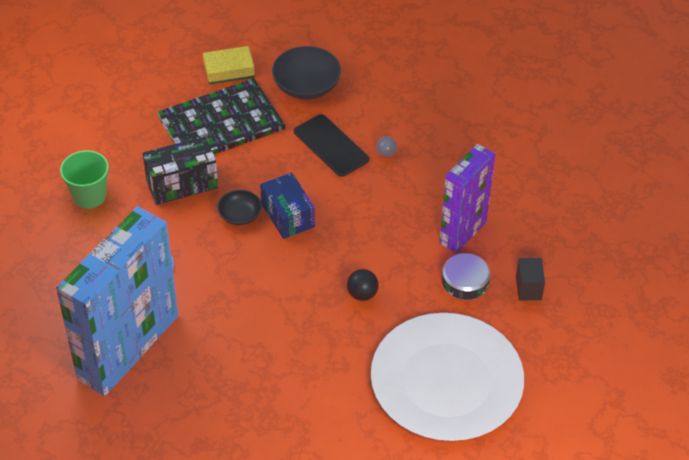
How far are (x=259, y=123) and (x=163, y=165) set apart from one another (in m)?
0.251

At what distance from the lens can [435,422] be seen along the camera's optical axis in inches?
96.66

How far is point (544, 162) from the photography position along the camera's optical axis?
2.843 metres

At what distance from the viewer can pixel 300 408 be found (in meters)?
2.480

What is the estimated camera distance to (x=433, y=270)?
2672 mm

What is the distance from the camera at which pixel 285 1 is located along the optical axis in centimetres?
313.0

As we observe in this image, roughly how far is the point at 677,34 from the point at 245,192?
0.993 metres

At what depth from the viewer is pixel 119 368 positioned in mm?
2491

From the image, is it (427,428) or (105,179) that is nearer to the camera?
(427,428)

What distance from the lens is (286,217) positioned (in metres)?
2.673

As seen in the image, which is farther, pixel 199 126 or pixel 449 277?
pixel 199 126

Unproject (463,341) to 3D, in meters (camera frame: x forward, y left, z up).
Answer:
(2.564, -0.206, -0.194)

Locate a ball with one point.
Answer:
[362,284]

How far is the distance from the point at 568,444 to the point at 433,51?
3.129 ft

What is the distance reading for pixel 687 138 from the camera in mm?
2889

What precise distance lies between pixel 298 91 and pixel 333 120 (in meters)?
0.103

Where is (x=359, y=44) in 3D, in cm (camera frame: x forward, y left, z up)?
(304.8, -3.0, 38.1)
